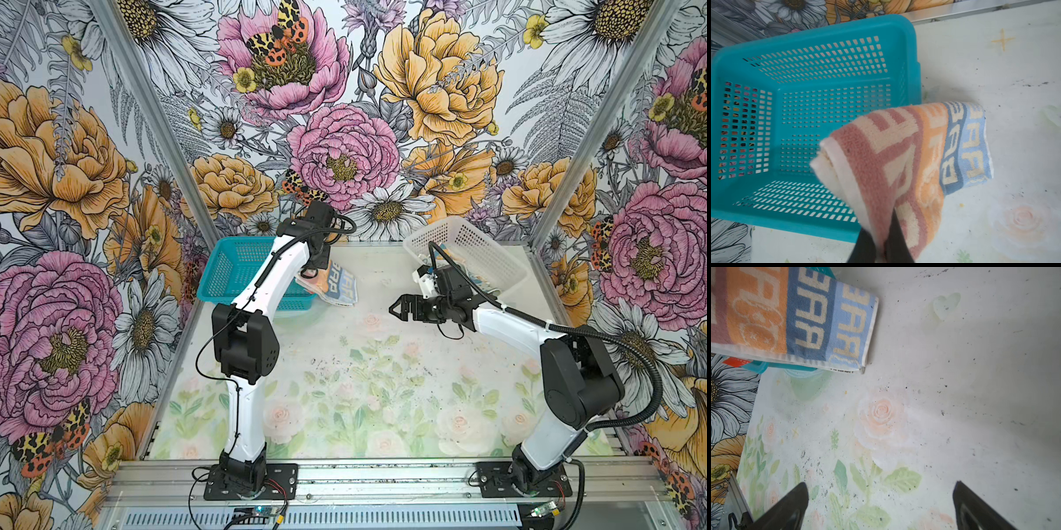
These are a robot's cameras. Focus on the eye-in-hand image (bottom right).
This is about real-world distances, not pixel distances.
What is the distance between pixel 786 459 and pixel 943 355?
400 mm

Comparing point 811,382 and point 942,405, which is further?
point 811,382

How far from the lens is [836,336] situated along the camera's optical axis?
0.233 m

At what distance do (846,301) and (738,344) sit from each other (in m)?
0.156

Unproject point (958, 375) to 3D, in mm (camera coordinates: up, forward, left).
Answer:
(25, 180, -86)

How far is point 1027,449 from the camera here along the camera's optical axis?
0.138 m

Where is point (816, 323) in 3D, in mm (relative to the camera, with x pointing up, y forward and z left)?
(104, 220, 103)

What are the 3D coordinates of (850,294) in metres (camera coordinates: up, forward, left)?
(0.146, 0.228, 0.054)

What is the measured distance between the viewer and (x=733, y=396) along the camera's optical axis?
50.5 cm

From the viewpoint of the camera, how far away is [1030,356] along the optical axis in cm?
14.9

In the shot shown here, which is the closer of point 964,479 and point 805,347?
point 964,479

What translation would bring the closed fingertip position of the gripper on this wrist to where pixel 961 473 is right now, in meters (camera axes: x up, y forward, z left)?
(-0.022, 0.069, -0.086)

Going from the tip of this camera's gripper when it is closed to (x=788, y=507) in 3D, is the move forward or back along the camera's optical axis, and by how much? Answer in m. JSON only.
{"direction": "back", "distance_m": 0.023}

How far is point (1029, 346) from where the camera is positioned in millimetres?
151

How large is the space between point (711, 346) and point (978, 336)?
32.4 cm

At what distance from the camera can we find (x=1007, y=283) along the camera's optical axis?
0.558 ft

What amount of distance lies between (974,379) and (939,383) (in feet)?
0.121

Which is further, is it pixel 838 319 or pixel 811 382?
pixel 811 382

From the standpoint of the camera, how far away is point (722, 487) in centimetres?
51.2

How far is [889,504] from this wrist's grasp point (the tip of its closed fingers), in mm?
132

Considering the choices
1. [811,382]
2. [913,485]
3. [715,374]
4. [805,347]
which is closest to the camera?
[913,485]

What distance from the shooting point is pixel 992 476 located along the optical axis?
147mm

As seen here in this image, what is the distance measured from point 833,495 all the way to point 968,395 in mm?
261

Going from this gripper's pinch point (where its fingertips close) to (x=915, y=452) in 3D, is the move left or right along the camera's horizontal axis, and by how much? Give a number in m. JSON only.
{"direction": "right", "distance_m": 0.043}

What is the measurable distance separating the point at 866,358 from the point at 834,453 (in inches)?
6.74

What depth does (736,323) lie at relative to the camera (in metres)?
0.184

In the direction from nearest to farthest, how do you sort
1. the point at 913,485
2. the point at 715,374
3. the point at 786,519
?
1. the point at 786,519
2. the point at 913,485
3. the point at 715,374
